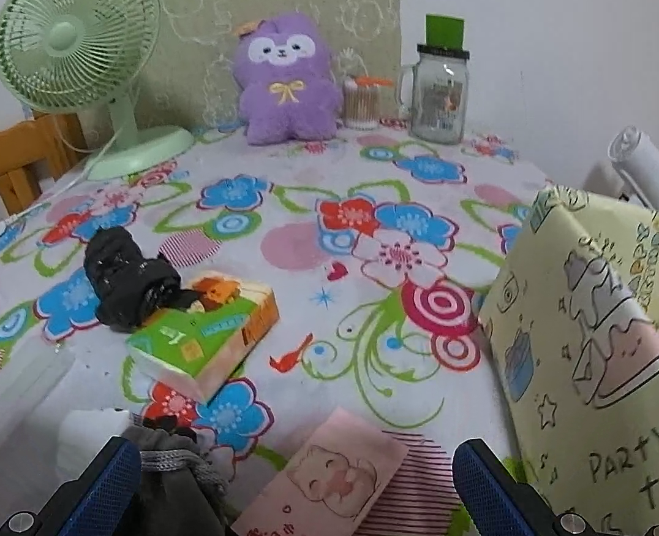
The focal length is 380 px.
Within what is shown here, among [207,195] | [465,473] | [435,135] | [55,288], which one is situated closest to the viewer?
[465,473]

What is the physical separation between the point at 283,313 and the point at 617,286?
0.177 meters

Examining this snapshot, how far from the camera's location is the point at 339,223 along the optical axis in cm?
30.8

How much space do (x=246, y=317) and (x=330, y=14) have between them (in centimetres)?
53.5

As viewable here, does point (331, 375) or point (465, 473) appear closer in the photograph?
point (465, 473)

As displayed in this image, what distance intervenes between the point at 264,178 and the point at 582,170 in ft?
2.232

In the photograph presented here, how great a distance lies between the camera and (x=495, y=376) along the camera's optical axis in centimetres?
18.5

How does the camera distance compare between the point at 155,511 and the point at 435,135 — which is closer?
the point at 155,511

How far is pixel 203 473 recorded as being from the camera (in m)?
0.119

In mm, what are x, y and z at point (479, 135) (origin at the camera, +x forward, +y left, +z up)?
(558, -245, 223)

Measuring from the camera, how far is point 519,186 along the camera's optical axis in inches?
15.57

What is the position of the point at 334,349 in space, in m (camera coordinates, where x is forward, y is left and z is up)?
(0.200, -0.003, -0.044)

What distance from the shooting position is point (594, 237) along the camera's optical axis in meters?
0.153

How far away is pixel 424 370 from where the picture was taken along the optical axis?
189 millimetres

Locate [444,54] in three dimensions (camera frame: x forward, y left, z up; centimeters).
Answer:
(42.2, -15.3, 28.3)

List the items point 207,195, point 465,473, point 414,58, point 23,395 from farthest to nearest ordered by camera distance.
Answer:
point 414,58, point 207,195, point 23,395, point 465,473

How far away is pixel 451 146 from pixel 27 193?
0.760 m

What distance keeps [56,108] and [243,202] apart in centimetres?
28.6

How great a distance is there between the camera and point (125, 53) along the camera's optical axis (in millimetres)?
336

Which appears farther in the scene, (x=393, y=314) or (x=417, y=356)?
(x=393, y=314)

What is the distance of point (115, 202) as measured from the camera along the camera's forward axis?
371mm

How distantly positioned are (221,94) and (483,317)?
0.551 m

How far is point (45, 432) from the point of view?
0.148 m
